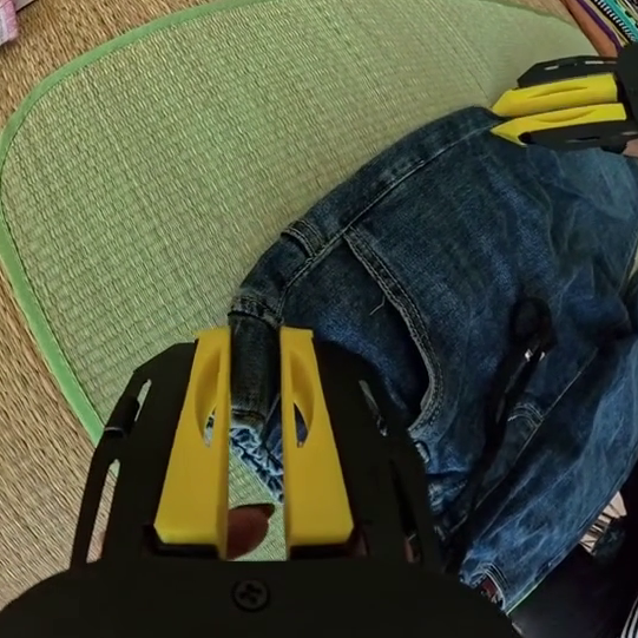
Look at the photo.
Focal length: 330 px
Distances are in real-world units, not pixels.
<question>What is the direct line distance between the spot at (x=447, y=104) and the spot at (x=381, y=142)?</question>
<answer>I get 103 millimeters.</answer>
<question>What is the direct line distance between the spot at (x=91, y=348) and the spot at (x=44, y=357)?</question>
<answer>I get 36 millimeters.</answer>
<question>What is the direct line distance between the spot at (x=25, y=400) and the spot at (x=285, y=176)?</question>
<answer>I get 237 millimeters.</answer>
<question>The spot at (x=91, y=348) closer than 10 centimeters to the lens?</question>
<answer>No.</answer>
